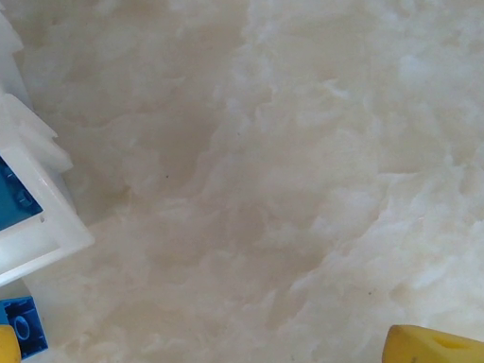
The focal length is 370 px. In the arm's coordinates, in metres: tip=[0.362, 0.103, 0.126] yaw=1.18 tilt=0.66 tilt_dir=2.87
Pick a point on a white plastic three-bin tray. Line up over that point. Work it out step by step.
White plastic three-bin tray: pixel (1, 257)
Where the gripper would land: (218, 309)
Gap right in the image ≈ -0.106 m
Gap up in the image ≈ 0.027 m
Image right, in the arm's axes = (cos(yaw), sin(yaw)) = (cos(1.18), sin(1.18)) = (0.381, 0.925)
Image up, in the arm's axes = (-sin(yaw), cos(yaw)) = (-0.925, 0.381)
Move = gap right * image right + gap up * image up = -0.106 * (0.381, 0.925) + 0.027 * (-0.925, 0.381) = (-0.065, -0.088) m
Goal = tip + move = (0.362, 0.103) + (-0.065, -0.088) = (0.297, 0.015) m
Length of the move = sqrt((-0.065)^2 + (-0.088)^2) = 0.109 m
Lined up before the move (within 0.02 m)? 0.109 >= 0.02, so no
